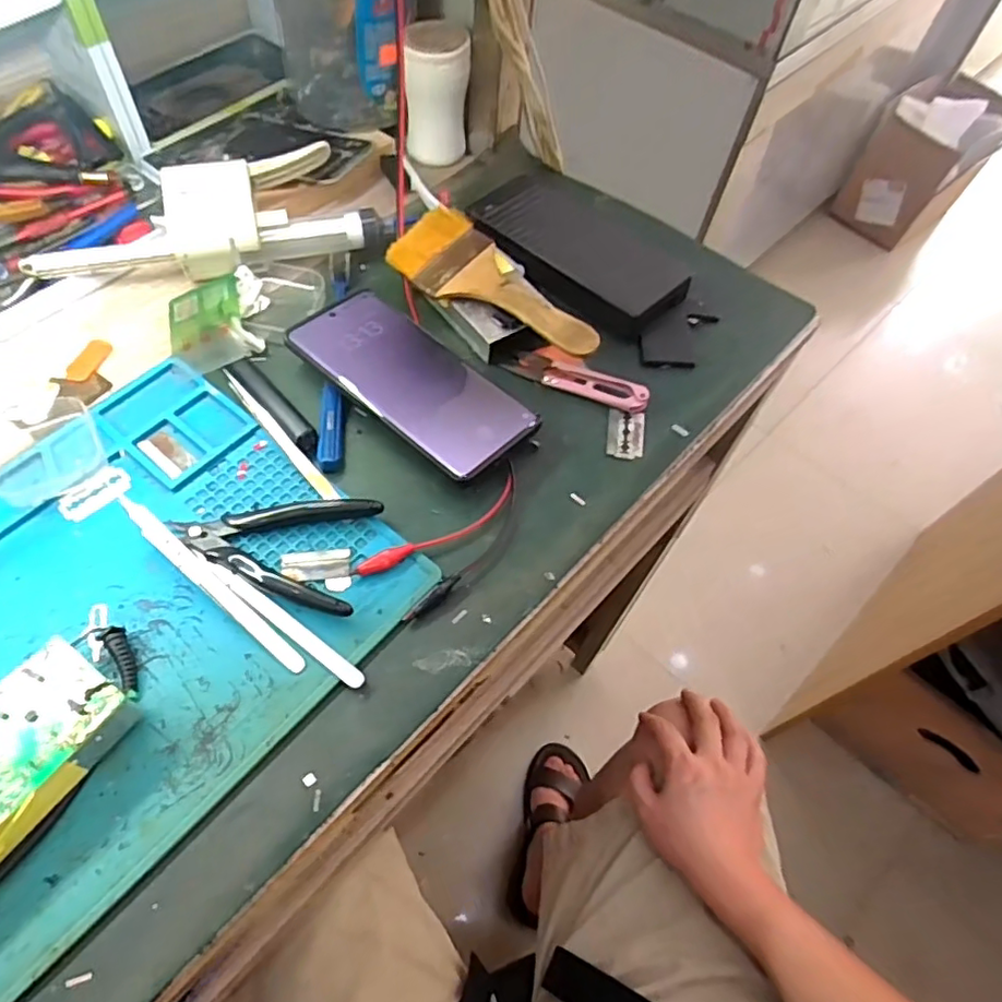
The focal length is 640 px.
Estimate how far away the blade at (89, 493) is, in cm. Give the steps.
Edge pixels: (62, 516), (127, 473)
Physical size parallel to the image plane ≈ 4.8 cm
Size in the image = √((127 - 62)² + (516 - 473)²) = 78 px
Depth = focal length × physical size / size in the image = 640 × 4.8 / 78 = 39.4 cm
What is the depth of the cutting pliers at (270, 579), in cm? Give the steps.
Edge pixels: (171, 528), (381, 505)
Physical size parallel to the image plane ≈ 12.2 cm
Size in the image = √((381 - 171)² + (528 - 505)²) = 211 px
Depth = focal length × physical size / size in the image = 640 × 12.2 / 211 = 37.0 cm
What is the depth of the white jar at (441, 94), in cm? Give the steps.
Edge pixels: (437, 19), (437, 167)
Physical size parallel to the image plane ≈ 12.2 cm
Size in the image = 167 - 19 = 148 px
Depth = focal length × physical size / size in the image = 640 × 12.2 / 148 = 52.8 cm
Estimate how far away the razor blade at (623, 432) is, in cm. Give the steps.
Edge pixels: (625, 413), (625, 460)
Physical size parallel to the image plane ≈ 3.1 cm
Size in the image = 460 - 413 = 47 px
Depth = focal length × physical size / size in the image = 640 × 3.1 / 47 = 42.2 cm
